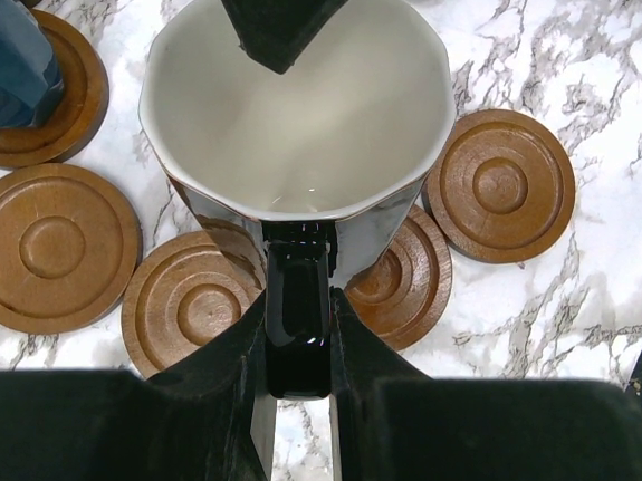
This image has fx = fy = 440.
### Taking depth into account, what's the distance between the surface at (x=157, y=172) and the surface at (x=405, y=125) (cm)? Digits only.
21.5

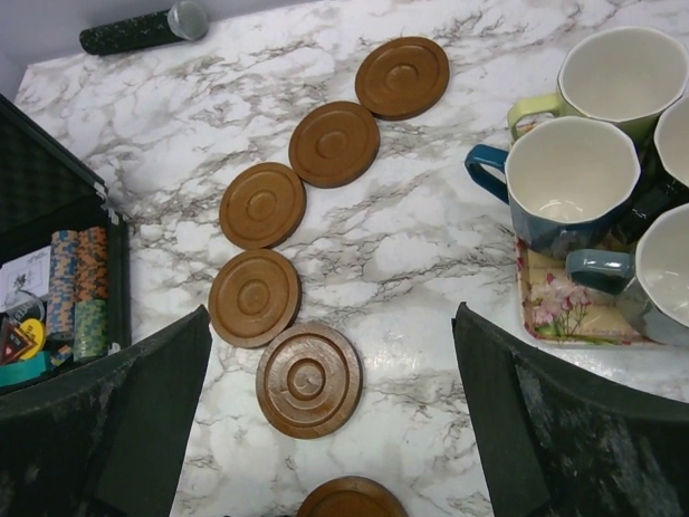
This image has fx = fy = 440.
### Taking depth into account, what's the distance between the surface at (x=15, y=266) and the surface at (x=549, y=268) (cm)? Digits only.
65.9

